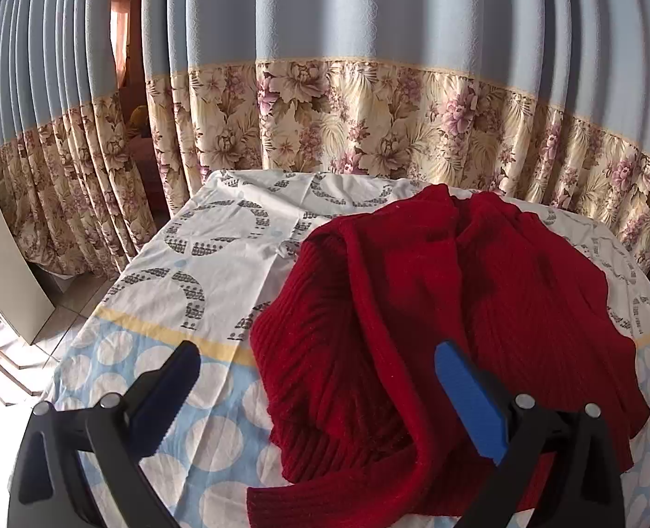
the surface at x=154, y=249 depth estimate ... 0.365 m
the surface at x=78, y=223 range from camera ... 1.017 m
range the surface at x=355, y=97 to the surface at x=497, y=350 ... 0.607 m
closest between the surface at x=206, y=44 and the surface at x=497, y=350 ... The surface at x=497, y=350
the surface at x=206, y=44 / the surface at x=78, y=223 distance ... 1.113 m
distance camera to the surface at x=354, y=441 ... 0.164 m
